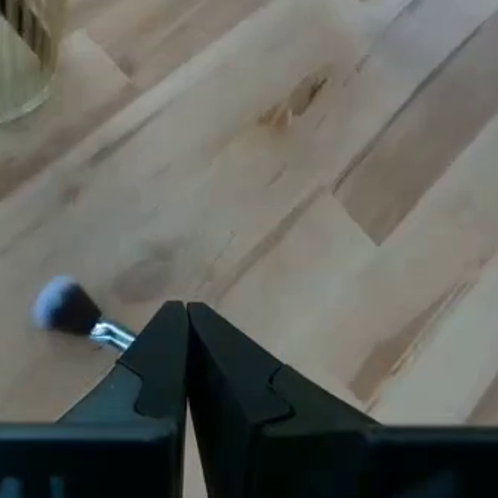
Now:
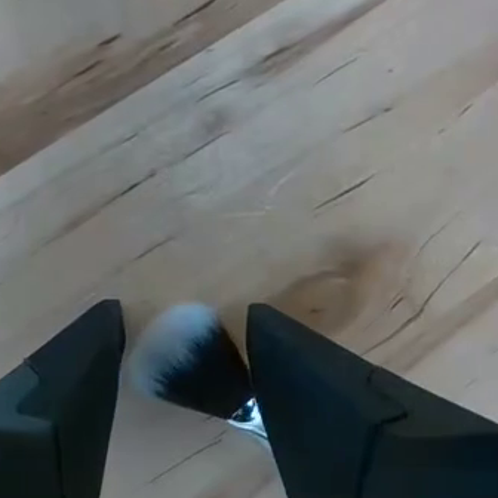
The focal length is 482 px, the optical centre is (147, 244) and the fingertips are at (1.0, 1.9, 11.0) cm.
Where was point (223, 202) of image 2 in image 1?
[81, 230]
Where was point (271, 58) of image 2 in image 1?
[98, 154]
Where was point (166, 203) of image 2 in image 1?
[49, 234]
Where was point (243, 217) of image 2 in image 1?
[93, 236]
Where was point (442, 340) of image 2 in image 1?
[228, 288]
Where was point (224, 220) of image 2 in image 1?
[84, 239]
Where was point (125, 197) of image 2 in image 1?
[27, 233]
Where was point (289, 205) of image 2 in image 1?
[118, 227]
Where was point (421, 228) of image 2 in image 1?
[197, 230]
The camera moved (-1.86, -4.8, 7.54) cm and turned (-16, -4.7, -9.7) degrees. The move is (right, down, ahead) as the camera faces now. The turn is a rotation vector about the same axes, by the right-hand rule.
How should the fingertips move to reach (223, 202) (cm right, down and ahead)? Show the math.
Match in image 1: (81, 230)
Lens distortion: small
Without the rotation = (81, 230) rotated by (16, 4.7, 9.7) degrees = (134, 83)
Parallax in y = 83 − 202 = -119 px
Pixels from centre = 83 − 244 = -161 px
Depth = (focal length × move down − pixels from centre × move ahead) / parallax = (482 × (-4.8) − (-161) × 7.54) / (-119) = (-2313.6 − (-1213.94)) / (-119) = -1099.66 / (-119) = 9.2 cm
Right of the camera = (x − centre x) × depth / focal length = (223 − 147) × 9.2 / 482 = 1.5 cm
Down from the camera = (y − centre y) × depth / focal length = (202 − 244) × 9.2 / 482 = -0.8 cm
From the fingertips = (right, down, depth) − fingertips = (1.5, -0.8, 9.2) − (1.0, 1.9, 11.0) = (0.5, -2.7, -1.8) cm
Would closing now pinch that exact spot? no
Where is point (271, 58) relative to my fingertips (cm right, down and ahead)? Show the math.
Match in image 1: (98, 154)
Lens distortion: small
Without the rotation = (98, 154) rotated by (16, 4.7, 9.7) degrees = (164, 0)
Parallax in x = 164 − 271 = -107 px
Pixels from centre = 164 − 147 = 17 px
Depth = (focal length × move right − pixels from centre × move ahead) / parallax = (482 × (-1.86) − 17 × 7.54) / (-107) = (-896.52 − 128.18) / (-107) = -1024.7 / (-107) = 9.6 cm
Right of the camera = (x − centre x) × depth / focal length = (271 − 147) × 9.6 / 482 = 2.5 cm
Down from the camera = (y − centre y) × depth / focal length = (58 − 244) × 9.6 / 482 = -3.7 cm
From the fingertips = (right, down, depth) − fingertips = (2.5, -3.7, 9.6) − (1.0, 1.9, 11.0) = (1.5, -5.6, -1.4) cm
Would closing now pinch that exact spot? no
